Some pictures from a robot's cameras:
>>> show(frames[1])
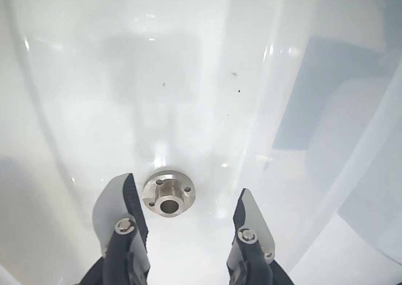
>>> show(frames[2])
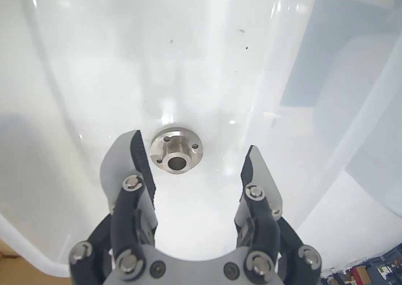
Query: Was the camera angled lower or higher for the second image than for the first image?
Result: Lower.
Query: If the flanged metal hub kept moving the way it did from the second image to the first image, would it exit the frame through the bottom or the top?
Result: The bottom.
